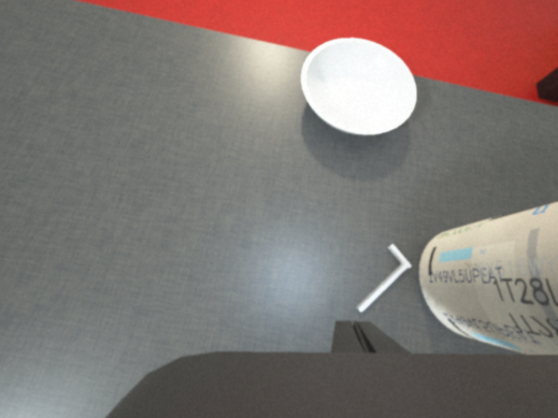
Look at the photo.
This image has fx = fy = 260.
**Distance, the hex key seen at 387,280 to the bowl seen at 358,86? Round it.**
15 cm

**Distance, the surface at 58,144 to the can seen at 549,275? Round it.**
27 cm

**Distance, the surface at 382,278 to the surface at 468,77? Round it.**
153 cm

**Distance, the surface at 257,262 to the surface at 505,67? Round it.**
178 cm

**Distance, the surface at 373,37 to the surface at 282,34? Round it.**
47 cm

